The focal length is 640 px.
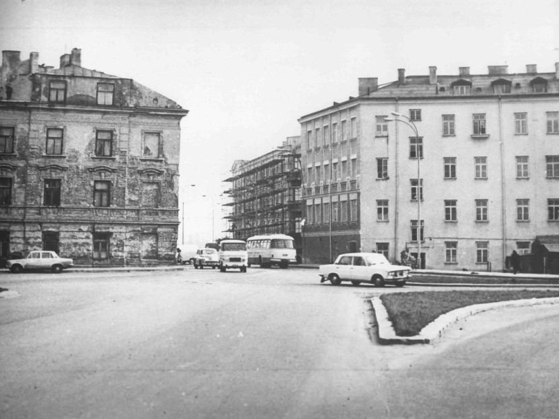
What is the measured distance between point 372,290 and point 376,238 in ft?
105

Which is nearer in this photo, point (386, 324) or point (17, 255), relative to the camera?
point (386, 324)

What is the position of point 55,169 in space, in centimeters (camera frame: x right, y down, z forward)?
(-1756, -315, 4982)

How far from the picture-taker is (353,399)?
761 cm

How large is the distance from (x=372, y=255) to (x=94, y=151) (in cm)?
2986

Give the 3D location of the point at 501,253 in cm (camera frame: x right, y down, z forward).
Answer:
(1910, 376, 5468)

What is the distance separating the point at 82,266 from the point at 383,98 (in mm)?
29662

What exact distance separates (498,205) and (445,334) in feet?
151

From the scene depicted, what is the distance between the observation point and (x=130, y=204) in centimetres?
5048

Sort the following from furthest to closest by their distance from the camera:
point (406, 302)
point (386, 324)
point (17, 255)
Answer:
point (17, 255) → point (406, 302) → point (386, 324)

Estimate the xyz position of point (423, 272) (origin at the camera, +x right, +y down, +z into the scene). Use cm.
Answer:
(904, 397, 3987)

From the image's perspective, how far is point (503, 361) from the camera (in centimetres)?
960

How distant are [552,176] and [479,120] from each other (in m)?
7.89

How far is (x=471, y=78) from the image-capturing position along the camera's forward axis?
6028 cm

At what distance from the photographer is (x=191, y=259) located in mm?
67598

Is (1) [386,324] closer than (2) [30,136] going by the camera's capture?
Yes

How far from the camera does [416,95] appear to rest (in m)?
58.0

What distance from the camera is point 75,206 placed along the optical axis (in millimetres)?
49622

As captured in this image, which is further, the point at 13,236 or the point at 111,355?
the point at 13,236

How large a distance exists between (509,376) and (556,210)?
5072cm

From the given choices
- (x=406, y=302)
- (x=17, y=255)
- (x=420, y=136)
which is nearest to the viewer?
(x=406, y=302)

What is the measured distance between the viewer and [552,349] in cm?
1054

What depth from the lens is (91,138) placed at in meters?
50.6
